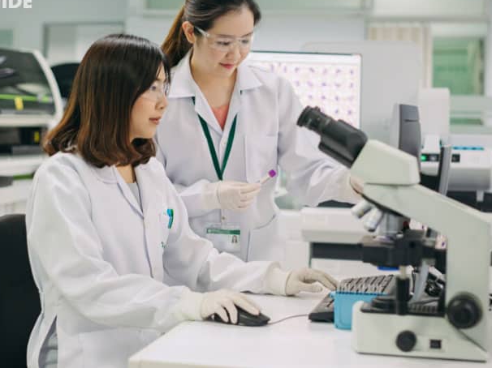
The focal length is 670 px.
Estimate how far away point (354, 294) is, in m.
1.239
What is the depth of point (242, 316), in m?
1.188
